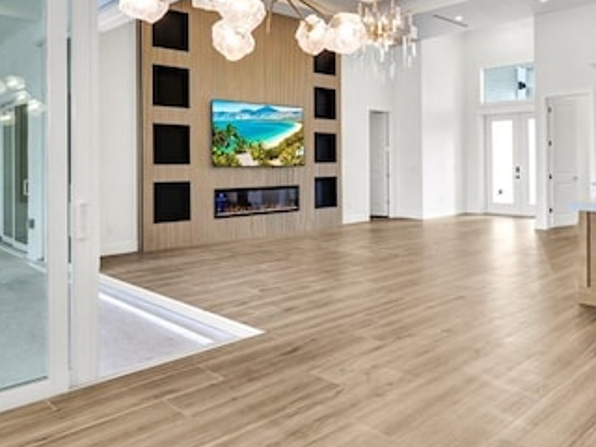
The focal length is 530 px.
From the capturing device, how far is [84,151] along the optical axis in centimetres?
314

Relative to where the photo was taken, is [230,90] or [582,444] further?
[230,90]

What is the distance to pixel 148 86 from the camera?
765 cm

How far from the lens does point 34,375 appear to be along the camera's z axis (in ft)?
9.98

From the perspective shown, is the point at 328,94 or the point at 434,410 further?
the point at 328,94

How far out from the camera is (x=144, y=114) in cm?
767

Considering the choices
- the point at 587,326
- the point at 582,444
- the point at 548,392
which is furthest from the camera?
the point at 587,326

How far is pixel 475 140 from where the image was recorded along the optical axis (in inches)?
455

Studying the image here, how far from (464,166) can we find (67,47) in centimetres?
1017

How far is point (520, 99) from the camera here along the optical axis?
10.8 meters

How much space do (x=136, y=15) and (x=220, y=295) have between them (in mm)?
2932

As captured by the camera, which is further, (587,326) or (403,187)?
(403,187)

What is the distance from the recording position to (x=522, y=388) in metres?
2.80

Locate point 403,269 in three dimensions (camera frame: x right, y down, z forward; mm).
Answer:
(1197, 491, 5927)

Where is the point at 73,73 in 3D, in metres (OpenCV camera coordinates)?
(-1.24, -0.85, 3.04)

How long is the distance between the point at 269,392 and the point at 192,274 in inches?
129

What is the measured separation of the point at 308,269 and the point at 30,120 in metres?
3.71

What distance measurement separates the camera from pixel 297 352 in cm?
349

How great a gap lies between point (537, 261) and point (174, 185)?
517 centimetres

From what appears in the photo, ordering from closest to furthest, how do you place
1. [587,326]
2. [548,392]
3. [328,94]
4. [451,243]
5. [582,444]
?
[582,444]
[548,392]
[587,326]
[451,243]
[328,94]

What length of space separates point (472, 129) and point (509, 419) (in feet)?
33.2

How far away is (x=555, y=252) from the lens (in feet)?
21.8

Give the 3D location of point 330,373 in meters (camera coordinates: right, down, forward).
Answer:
(0.20, 0.84, 3.13)
